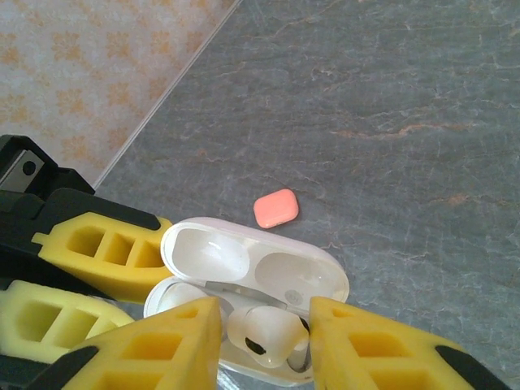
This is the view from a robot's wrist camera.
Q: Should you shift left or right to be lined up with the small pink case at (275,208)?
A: right
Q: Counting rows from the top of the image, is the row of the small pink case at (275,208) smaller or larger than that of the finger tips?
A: smaller
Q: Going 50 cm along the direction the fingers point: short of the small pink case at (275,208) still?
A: no
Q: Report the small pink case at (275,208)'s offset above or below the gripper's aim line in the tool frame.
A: down by 13.2 cm
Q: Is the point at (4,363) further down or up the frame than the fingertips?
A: down
